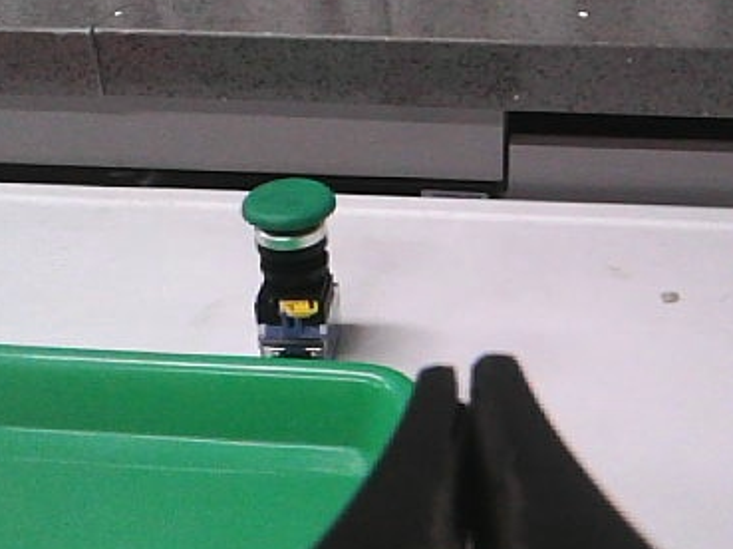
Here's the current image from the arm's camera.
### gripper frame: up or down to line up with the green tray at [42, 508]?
Down.

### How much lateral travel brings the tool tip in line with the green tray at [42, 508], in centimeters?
Left: 15.2 cm.

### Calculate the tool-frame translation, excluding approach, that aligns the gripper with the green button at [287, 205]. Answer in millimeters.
Left: 75 mm, then down: 82 mm.

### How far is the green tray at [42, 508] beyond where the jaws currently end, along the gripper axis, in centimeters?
18.7 cm.

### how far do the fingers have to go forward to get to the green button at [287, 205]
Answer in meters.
0.267 m.

